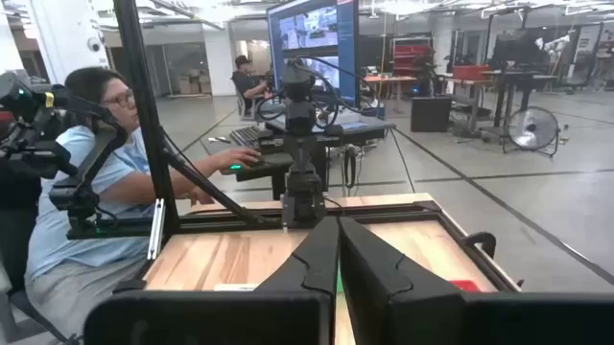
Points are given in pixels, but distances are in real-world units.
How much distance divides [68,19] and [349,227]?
15.275 ft

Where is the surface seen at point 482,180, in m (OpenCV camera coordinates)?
(1.780, 0.065, 3.197)

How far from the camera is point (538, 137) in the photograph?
3860mm

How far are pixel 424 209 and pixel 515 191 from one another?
261.7cm

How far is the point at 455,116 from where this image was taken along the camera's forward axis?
4.87m

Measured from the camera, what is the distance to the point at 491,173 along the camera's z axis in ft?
10.96

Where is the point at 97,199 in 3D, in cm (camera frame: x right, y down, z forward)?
(-57.4, 6.9, 83.8)

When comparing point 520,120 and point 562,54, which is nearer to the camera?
point 520,120

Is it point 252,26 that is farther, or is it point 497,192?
point 252,26

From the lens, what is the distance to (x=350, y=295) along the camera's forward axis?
3.41 inches

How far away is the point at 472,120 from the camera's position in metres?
4.58

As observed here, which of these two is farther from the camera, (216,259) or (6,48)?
(6,48)

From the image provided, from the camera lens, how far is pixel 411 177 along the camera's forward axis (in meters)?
3.31

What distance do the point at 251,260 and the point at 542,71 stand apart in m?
5.33

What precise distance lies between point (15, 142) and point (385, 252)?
92.8 cm

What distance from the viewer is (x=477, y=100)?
456.8 cm

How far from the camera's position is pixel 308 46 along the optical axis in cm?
127.5
